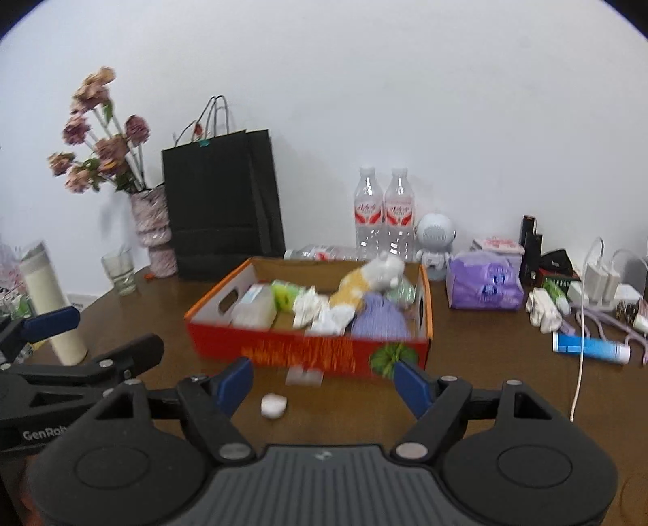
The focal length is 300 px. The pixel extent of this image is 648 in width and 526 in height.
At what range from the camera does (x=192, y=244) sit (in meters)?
0.66

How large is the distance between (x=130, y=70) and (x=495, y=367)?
1.14m

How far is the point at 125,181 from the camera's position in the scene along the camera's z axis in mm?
604

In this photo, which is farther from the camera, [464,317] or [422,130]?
[422,130]

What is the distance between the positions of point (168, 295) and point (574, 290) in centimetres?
88.9

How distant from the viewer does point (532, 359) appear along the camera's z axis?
1.166 feet

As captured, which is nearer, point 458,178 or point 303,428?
point 303,428

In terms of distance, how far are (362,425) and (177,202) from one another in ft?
2.00

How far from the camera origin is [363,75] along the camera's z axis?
1.674ft

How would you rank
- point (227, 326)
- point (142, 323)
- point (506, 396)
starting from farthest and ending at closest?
point (142, 323) > point (227, 326) > point (506, 396)

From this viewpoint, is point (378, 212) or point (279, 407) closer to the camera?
point (279, 407)

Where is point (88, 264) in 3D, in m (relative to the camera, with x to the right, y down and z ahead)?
(-0.985, -0.109, 0.970)

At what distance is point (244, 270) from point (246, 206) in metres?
0.14

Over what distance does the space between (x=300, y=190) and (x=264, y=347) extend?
16.53 inches

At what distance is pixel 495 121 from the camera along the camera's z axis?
487 mm

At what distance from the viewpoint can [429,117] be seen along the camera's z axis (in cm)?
52.4

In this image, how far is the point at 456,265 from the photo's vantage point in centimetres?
49.8

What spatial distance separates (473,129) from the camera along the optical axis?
511 millimetres

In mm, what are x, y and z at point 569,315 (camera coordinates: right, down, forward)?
(460, 47, 425)

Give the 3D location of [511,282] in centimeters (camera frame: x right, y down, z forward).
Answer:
(32.6, -1.5, 45.3)

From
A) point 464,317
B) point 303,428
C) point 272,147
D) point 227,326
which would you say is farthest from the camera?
point 272,147

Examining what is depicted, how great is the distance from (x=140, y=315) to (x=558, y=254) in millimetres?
957

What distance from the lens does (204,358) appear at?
42.6cm
